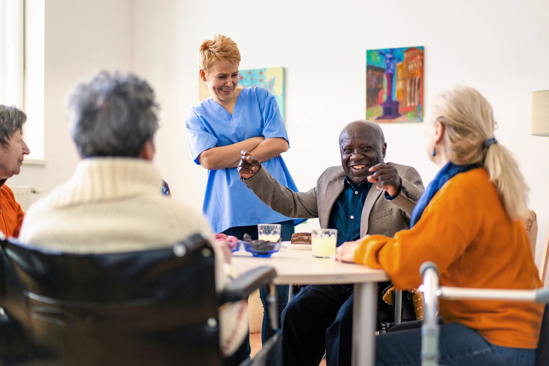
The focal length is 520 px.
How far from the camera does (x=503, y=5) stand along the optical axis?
4.14 metres

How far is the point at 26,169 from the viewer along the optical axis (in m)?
4.16

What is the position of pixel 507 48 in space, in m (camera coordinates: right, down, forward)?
(1.86, -1.07, 4.14)

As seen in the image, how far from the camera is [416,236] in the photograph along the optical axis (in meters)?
1.33

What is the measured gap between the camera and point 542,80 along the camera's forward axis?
4.07 meters

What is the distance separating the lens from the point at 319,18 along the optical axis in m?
4.65

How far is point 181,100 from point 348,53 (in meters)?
1.69

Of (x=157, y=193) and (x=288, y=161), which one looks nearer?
(x=157, y=193)

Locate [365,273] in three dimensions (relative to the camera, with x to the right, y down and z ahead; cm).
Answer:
(23, 23, 134)

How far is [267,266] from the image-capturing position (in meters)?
1.13

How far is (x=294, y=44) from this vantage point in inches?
186

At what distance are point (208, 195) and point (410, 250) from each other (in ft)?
5.18

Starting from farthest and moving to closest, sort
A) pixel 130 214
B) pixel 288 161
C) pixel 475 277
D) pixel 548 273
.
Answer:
pixel 288 161 > pixel 548 273 > pixel 475 277 > pixel 130 214

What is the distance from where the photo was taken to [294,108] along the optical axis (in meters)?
4.73

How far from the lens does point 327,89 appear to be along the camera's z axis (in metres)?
4.63

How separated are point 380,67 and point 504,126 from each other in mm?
1114

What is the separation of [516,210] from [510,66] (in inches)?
127

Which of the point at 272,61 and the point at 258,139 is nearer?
the point at 258,139

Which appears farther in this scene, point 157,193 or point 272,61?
point 272,61

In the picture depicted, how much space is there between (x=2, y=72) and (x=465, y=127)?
4.02m

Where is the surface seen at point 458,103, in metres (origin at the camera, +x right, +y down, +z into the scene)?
(0.51, -0.22, 1.44)

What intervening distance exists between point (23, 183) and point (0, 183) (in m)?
2.42

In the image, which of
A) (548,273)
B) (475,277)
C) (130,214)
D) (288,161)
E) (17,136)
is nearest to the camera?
(130,214)
